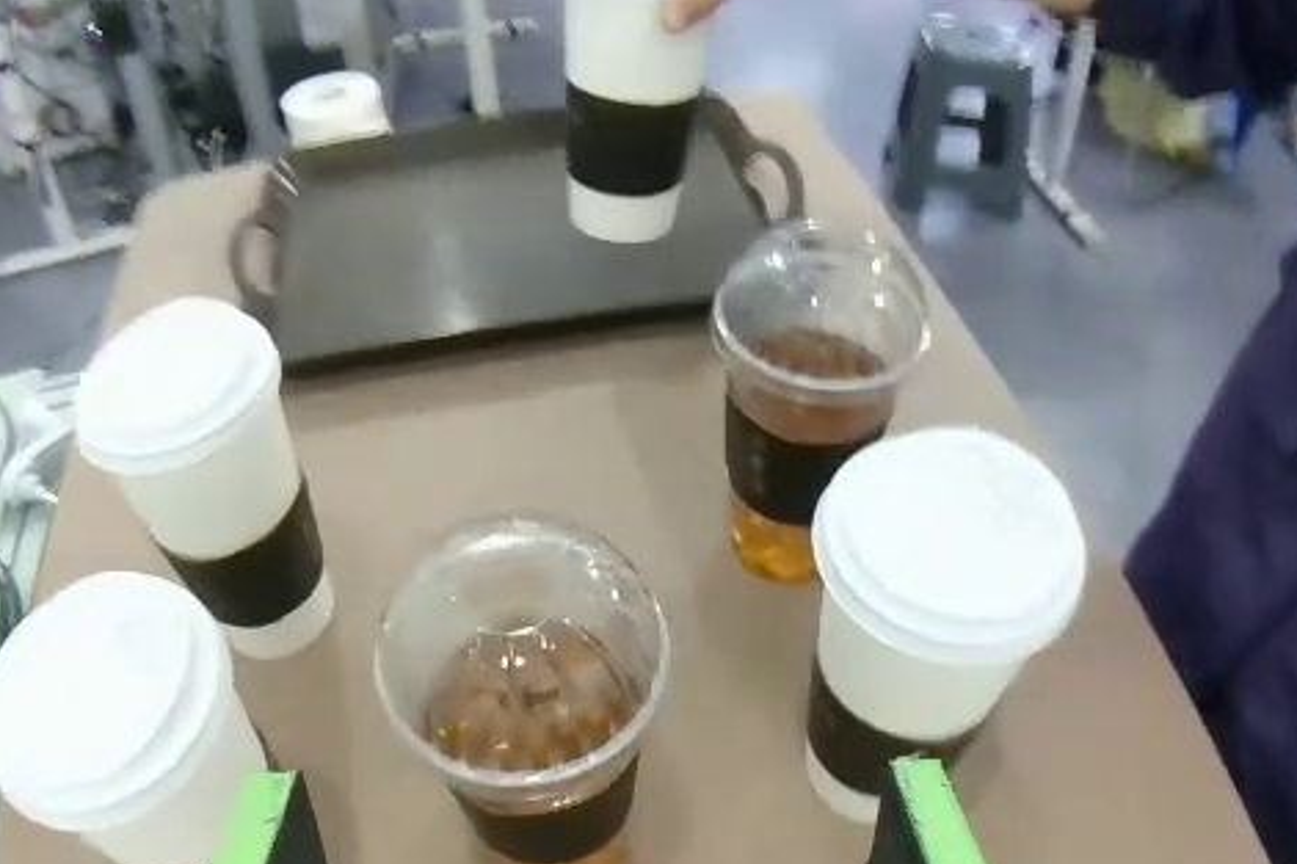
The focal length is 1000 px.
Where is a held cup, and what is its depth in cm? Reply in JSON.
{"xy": [633, 84], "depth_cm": 48.5}
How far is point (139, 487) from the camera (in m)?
0.36
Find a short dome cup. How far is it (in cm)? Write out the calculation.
Position in the image: (528, 699)
Opposite edges: (439, 775), (658, 603)
Size in pixels = √((658 - 439)² + (775 - 603)²) = 278 px
Physical size ≈ 8.3 cm
Distance = focal length · physical size / size in pixels = 1000 · 8.3 / 278 = 29.9 cm
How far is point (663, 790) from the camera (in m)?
0.42
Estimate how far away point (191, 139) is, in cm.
227.9
